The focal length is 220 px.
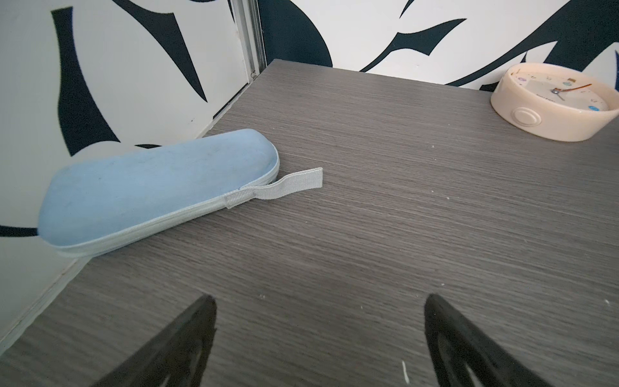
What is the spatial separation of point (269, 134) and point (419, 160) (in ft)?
0.617

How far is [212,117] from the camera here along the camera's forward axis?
38.1cm

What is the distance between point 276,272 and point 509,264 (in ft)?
0.621

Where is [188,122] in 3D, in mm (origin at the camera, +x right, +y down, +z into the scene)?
(-193, -97, 337)

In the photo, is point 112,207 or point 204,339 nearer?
point 204,339

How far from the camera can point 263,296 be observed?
0.157m

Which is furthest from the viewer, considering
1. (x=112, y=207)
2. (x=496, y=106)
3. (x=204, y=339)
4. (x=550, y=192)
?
(x=496, y=106)

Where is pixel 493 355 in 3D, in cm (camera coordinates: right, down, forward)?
(5.2, 4.5, 6.2)

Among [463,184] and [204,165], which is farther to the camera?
[463,184]

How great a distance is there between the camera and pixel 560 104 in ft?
0.922

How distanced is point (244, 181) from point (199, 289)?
8.5 centimetres

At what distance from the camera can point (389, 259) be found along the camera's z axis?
0.582 ft

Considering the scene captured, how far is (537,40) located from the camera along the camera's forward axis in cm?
32.0

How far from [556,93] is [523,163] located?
0.136 meters

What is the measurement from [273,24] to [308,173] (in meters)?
0.344

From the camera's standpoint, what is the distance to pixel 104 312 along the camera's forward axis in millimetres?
150

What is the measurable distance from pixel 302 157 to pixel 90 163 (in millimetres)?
190

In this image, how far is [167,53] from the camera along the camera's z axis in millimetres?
285

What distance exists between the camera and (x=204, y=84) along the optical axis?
35.3 cm

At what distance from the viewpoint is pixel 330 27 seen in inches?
15.07

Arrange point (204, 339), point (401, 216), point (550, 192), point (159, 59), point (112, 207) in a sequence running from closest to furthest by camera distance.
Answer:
point (204, 339)
point (112, 207)
point (401, 216)
point (550, 192)
point (159, 59)

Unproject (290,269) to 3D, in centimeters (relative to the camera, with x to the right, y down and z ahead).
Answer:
(-1.7, 5.9, 17.0)

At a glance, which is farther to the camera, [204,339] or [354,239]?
[354,239]
